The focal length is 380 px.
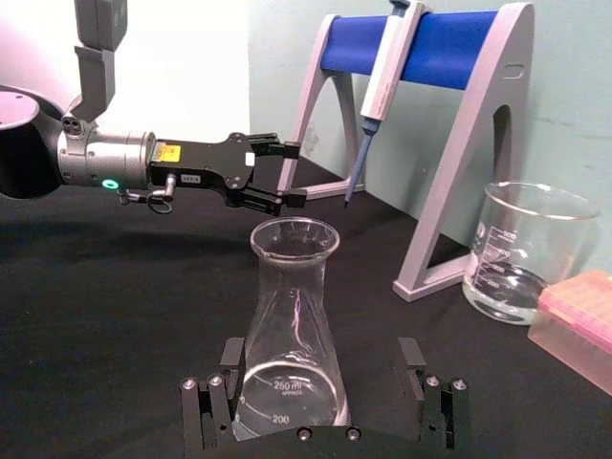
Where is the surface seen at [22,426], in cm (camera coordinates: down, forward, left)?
(13.0, 24.6, 18.5)

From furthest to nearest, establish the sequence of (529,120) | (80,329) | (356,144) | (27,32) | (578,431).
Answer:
(27,32)
(356,144)
(529,120)
(80,329)
(578,431)

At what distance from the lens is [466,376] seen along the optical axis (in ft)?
0.99

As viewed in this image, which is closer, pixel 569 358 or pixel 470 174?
pixel 569 358

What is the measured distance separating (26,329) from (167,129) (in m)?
0.78

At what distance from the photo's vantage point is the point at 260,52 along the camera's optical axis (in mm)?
943

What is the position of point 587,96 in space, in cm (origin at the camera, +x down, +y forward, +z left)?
(-12.5, 34.9, -26.6)

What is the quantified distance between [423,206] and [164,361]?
414 millimetres

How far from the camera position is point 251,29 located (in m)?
0.96

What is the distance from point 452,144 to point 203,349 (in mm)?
284

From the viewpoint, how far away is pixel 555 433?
25.8cm

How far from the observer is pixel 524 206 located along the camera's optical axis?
38.1 centimetres

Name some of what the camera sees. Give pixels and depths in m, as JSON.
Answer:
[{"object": "flask", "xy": [292, 335], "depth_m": 0.188}]

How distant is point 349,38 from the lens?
48.1 centimetres

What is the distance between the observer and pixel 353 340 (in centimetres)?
33.2

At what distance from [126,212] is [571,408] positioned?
0.55m

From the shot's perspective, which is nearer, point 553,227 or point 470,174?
point 553,227

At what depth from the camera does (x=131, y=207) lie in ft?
1.83
